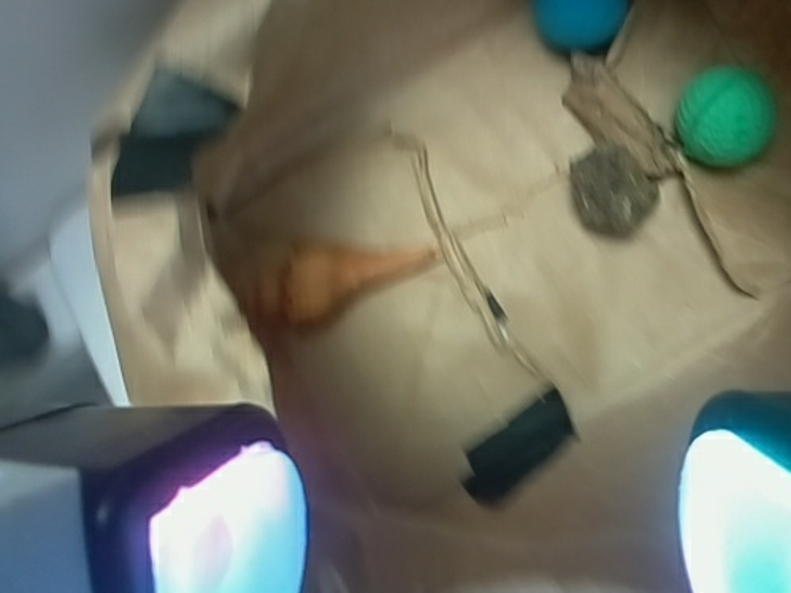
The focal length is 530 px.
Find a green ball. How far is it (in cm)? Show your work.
Pixel: (728, 114)
Edges: (677, 117), (777, 117)
Apparent size = 777 - 677 = 100 px
Actual size ~ 3.8 cm
Distance from the camera = focal length * actual size / apparent size = 530 * 3.8 / 100 = 20.1 cm
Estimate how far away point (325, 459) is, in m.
0.222
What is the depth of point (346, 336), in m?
0.230
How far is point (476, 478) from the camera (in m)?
0.223
